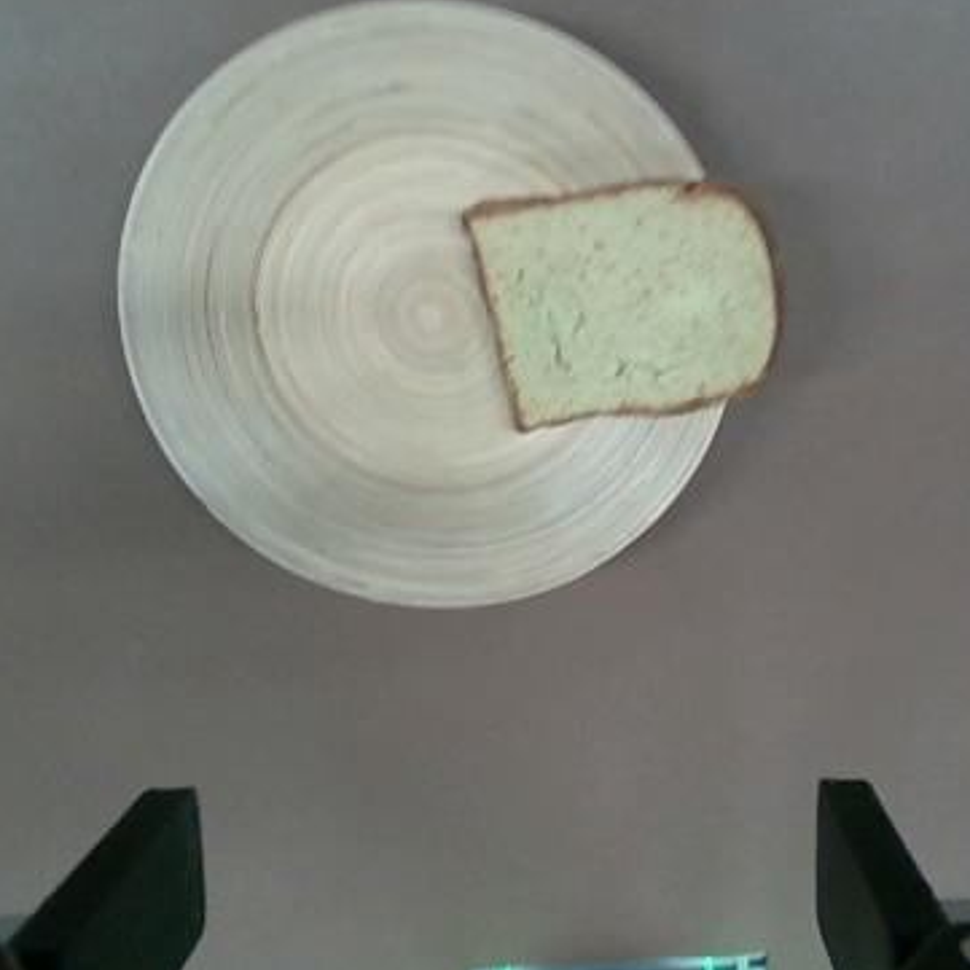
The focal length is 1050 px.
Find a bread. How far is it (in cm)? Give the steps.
Location: (627, 304)
Edges: (491, 321), (775, 281)
Size in pixels = √((775 − 491)² + (321 − 281)²) = 287 px
Real size ≈ 14.0 cm
Distance from the camera = focal length × real size ÷ size in pixels = 1050 × 14.0 ÷ 287 = 51.2 cm
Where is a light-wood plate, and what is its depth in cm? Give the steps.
Location: (334, 318)
Edges: (388, 2), (443, 604)
Size in pixels = √((443 − 388)² + (604 − 2)²) = 605 px
Real size ≈ 29.9 cm
Distance from the camera = focal length × real size ÷ size in pixels = 1050 × 29.9 ÷ 605 = 51.9 cm
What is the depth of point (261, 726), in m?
0.618
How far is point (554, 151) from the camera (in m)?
0.496
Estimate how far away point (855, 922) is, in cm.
12.7
